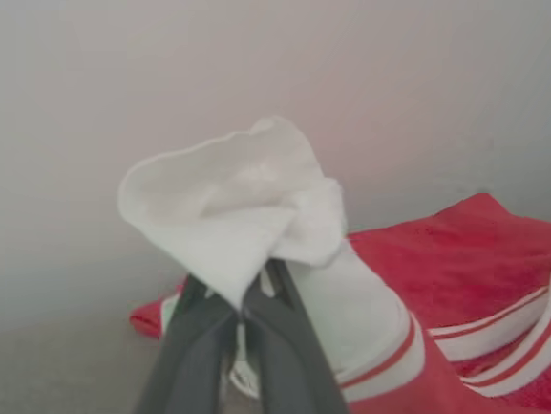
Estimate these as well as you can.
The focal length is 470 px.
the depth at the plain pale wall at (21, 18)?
Approximately 10.4 inches

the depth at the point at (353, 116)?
Approximately 14.9 inches

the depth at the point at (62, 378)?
Approximately 11.8 inches

